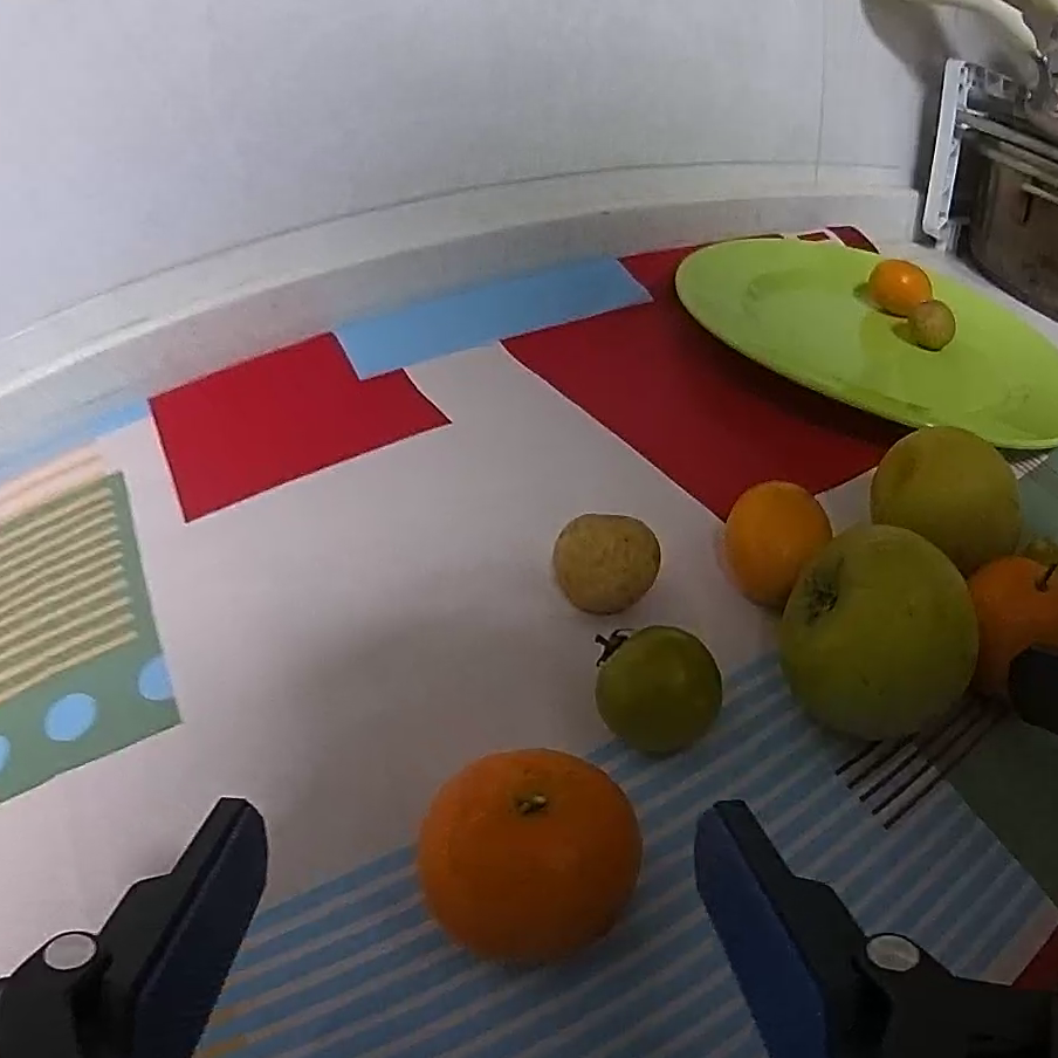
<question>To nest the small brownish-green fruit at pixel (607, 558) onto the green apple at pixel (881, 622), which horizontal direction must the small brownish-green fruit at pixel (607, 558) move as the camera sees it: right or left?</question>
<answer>right</answer>
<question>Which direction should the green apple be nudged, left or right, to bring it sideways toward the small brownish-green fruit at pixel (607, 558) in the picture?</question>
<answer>left</answer>
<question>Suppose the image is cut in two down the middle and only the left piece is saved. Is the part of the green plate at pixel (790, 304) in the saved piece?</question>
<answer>no</answer>
